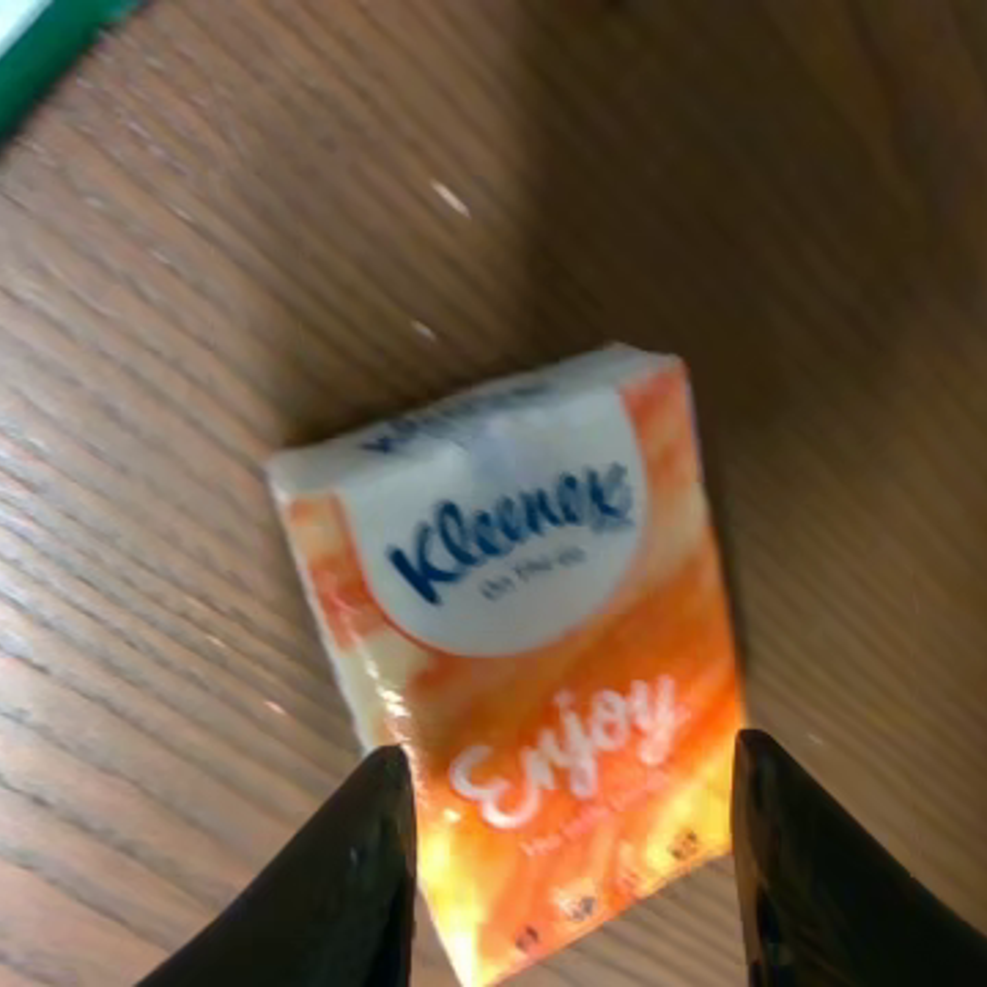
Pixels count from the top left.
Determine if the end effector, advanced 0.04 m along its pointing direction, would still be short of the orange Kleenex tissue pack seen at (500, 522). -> no
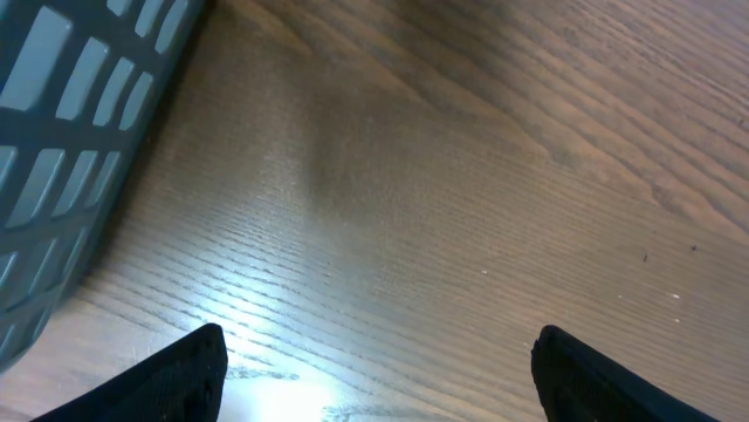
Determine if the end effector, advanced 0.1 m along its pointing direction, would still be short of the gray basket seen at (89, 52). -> no
